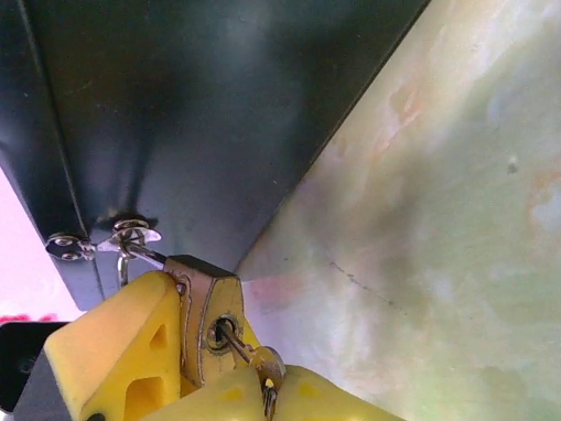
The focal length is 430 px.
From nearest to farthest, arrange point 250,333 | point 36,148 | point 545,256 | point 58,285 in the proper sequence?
1. point 545,256
2. point 36,148
3. point 250,333
4. point 58,285

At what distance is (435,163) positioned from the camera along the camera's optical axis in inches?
3.69

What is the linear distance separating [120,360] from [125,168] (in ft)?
0.161

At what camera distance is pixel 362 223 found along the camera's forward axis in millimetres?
123

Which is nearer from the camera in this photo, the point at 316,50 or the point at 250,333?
the point at 316,50

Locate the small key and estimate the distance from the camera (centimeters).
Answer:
(268, 368), 8.9 centimeters

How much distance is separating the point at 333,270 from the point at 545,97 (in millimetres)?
85

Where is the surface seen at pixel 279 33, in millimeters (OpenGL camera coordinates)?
(0, 34, -84)

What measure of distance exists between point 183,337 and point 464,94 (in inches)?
3.27

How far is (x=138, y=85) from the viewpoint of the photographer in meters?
0.086

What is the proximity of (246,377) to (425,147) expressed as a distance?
2.45 inches

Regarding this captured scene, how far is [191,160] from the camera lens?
0.118m

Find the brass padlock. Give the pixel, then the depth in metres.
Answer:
(203, 311), 0.102 metres

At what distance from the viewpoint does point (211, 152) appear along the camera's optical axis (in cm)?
11.7

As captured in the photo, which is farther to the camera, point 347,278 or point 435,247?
point 347,278

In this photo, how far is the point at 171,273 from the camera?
0.369ft

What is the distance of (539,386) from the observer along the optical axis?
7.6 centimetres

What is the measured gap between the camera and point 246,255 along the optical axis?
0.220m

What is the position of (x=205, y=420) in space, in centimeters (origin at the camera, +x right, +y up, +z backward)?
(-1.2, -3.5, -6.9)
